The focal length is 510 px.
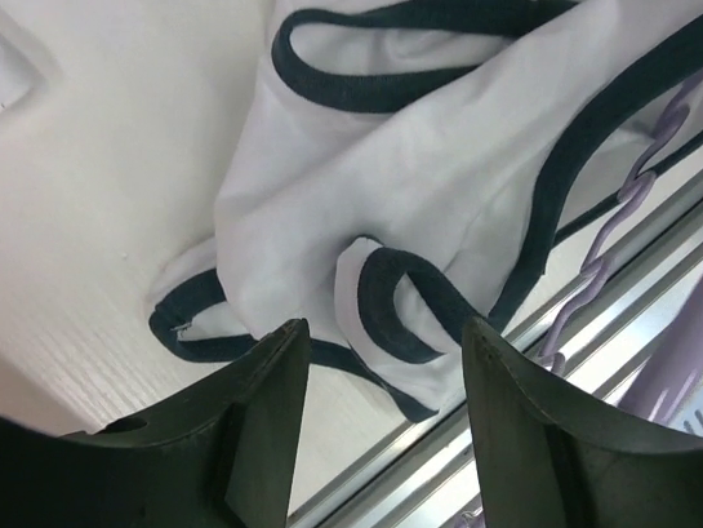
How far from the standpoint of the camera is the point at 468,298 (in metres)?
0.24

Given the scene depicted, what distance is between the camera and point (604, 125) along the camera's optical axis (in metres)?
0.19

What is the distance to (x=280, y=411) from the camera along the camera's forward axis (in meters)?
0.11

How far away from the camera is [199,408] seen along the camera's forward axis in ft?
0.27

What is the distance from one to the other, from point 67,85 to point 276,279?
0.14 m

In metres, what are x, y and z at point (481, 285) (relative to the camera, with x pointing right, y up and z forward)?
(0.064, -0.011, 0.243)

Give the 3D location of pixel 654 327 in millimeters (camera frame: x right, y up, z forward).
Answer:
(199, -41, 317)

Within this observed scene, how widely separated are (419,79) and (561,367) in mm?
202

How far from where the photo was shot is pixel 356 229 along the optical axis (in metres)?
0.21

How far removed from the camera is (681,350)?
0.369 ft

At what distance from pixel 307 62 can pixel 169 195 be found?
9.9 centimetres

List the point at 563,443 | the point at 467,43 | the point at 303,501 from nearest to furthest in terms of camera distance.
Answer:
the point at 563,443, the point at 467,43, the point at 303,501

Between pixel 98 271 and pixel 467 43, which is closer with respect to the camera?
pixel 467 43

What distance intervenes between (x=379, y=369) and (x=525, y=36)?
0.15 metres

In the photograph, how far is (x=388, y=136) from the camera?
20.0 cm

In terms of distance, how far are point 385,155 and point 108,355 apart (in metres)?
0.17

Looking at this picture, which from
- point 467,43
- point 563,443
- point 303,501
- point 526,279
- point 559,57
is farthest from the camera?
point 303,501

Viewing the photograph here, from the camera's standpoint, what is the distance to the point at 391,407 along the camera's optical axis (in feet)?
0.96

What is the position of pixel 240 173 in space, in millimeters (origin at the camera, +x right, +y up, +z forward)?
(-50, 41, 231)

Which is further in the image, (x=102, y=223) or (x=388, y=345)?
(x=102, y=223)

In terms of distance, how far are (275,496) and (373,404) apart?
18.5 centimetres

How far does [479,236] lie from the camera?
0.23 meters

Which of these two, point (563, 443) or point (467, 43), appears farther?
point (467, 43)
